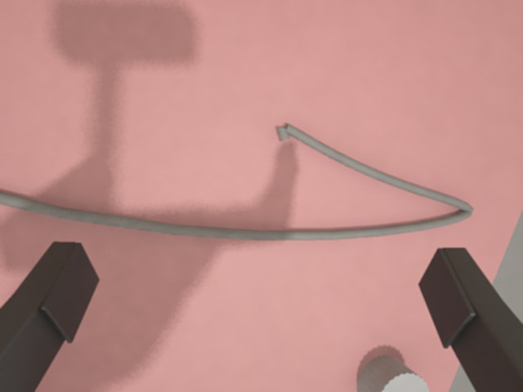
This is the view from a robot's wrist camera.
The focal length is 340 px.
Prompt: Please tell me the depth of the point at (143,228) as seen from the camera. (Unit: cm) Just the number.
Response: 19.7

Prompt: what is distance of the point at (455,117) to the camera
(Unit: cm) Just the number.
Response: 25.9

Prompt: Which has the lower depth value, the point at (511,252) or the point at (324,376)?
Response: point at (324,376)

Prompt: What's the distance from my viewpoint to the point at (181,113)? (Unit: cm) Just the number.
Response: 20.6

